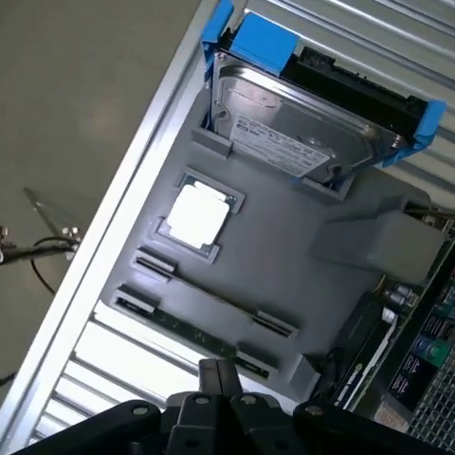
> Sliding the hard drive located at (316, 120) straight sideways out of the frame, which way is the longer trip, right or left?
A) left B) right
A
> If detections are sorted by top-left-origin y in descending order, which comes first, the hard drive or the blue bracket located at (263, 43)?
A) the blue bracket B) the hard drive
B
> If the hard drive were knocked straight sideways toward the closer of the photo's left and right edges, which edge would it head for, right or left?
A) left B) right
B
> If you swept your eyes up from the bottom edge of the picture, which of the blue bracket or the hard drive would you come to first?
A) the hard drive B) the blue bracket
A
